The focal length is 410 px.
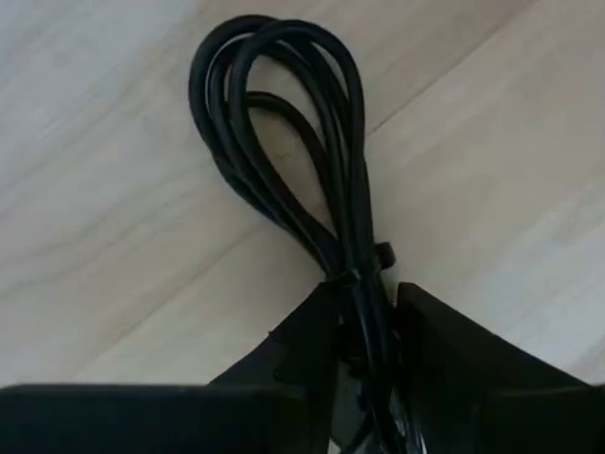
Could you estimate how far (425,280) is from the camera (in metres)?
0.105

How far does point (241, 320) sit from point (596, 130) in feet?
0.336

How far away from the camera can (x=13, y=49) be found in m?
0.082

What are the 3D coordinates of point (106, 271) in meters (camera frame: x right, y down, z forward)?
(-0.045, 0.010, 0.096)

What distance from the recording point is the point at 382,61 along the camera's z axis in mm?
90

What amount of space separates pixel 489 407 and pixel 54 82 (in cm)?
9.6

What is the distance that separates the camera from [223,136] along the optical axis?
0.286ft

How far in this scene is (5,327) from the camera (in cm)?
9.7

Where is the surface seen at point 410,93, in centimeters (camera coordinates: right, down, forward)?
(2.5, -3.0, 9.2)

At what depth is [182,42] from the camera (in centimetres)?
8.5

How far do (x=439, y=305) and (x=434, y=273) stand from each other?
2.1cm

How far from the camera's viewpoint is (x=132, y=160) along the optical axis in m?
0.090

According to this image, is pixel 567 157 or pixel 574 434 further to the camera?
pixel 567 157

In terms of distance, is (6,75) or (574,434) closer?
(574,434)

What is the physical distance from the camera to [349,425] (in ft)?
0.335

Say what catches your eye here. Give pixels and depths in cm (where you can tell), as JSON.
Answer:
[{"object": "pale wooden table", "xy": [547, 165], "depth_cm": 10.1}, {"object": "bundled black cable", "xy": [296, 140]}]

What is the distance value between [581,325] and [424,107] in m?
0.082
